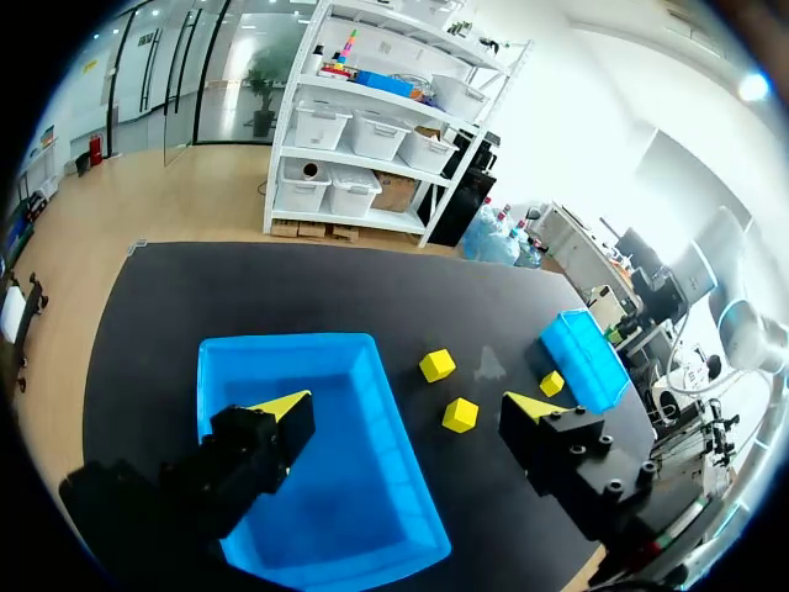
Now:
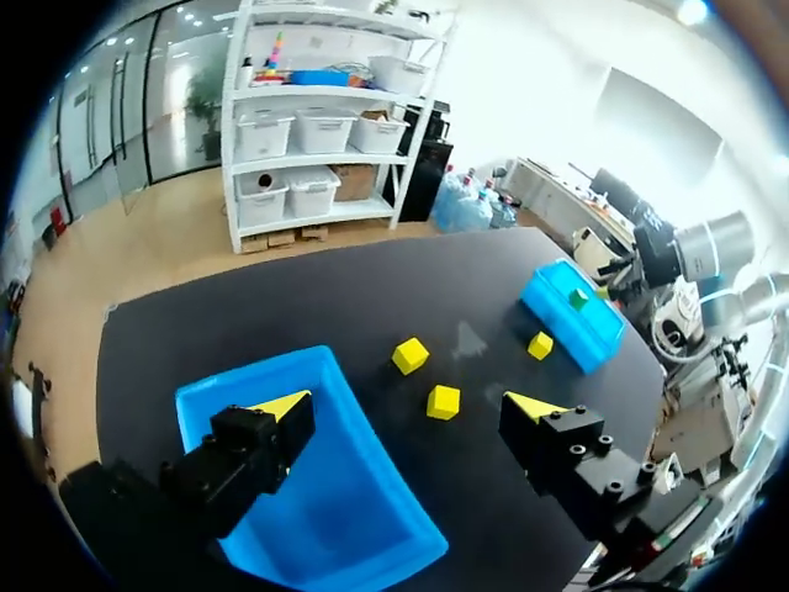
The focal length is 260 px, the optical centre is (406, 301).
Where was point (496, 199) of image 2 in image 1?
[525, 240]
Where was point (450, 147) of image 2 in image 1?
[493, 180]
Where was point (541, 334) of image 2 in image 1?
[555, 373]
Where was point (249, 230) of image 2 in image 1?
[283, 213]
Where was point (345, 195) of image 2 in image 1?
[383, 204]
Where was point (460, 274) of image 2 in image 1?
[490, 301]
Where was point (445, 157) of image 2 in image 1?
[486, 189]
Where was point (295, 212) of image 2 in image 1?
[331, 208]
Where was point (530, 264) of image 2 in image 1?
[553, 307]
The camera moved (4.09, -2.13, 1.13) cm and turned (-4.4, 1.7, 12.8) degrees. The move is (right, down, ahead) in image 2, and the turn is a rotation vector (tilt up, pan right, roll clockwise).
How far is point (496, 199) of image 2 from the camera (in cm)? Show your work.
In image 1: (525, 240)
Lens distortion: too large to triangulate
Estimated depth ≈ 183.0 cm
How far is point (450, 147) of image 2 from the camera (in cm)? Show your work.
In image 1: (493, 180)
Lens distortion: too large to triangulate
Estimated depth ≈ 154.8 cm
